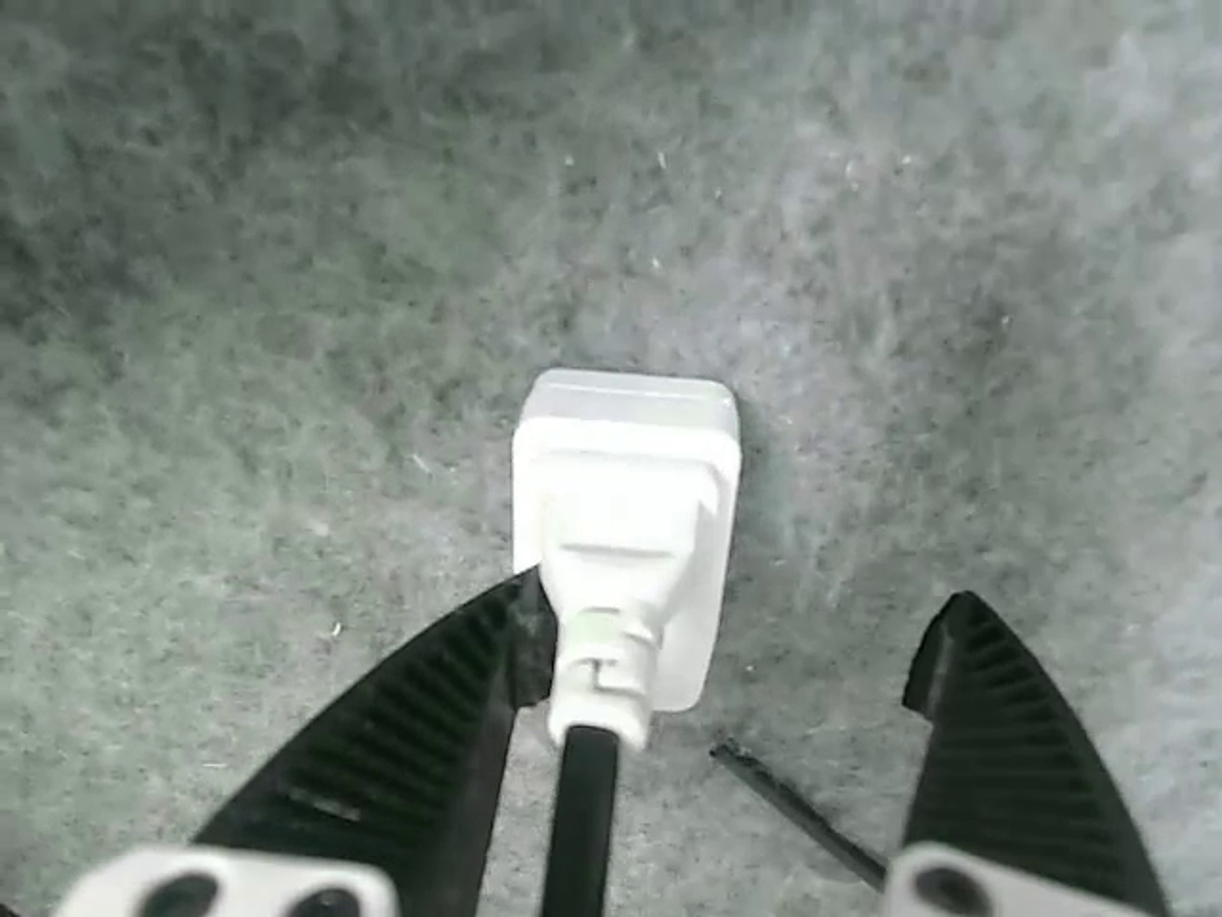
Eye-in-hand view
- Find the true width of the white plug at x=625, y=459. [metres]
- About 0.031 metres, judging by the image.
